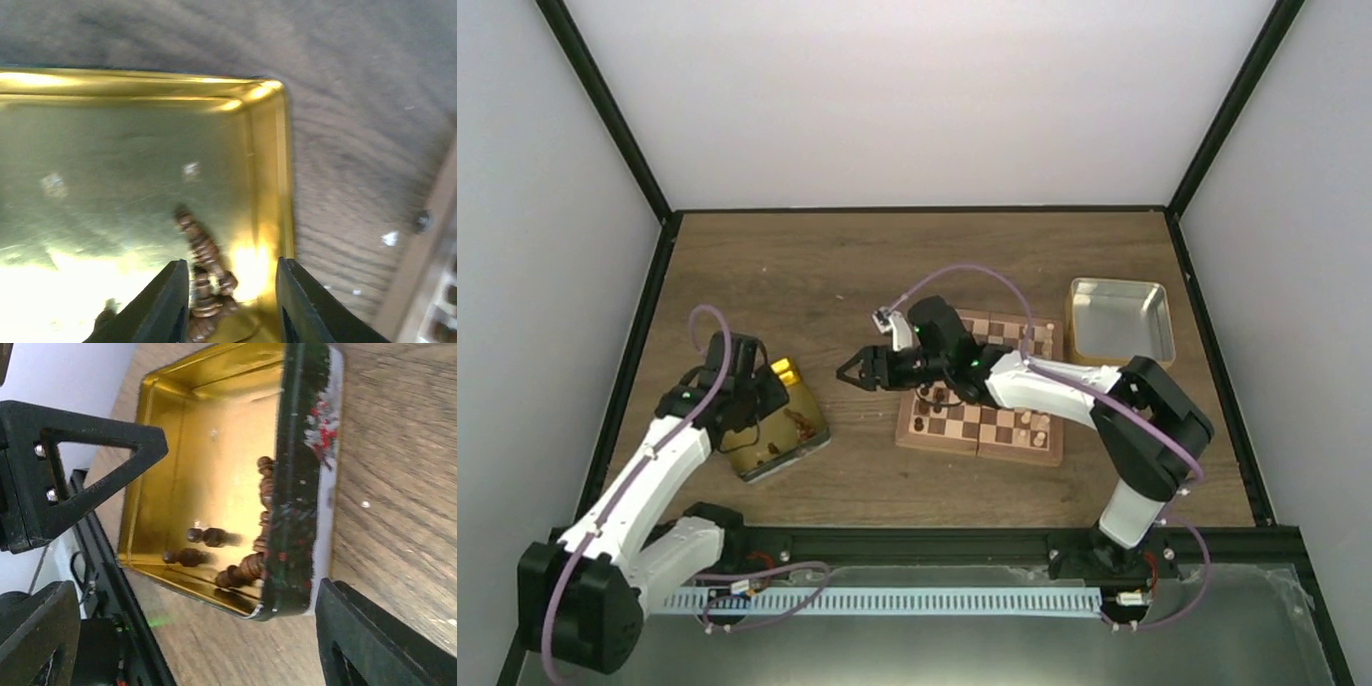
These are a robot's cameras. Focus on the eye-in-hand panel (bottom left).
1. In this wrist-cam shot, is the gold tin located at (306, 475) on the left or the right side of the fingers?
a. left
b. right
b
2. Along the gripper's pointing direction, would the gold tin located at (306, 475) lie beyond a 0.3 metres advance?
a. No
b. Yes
a
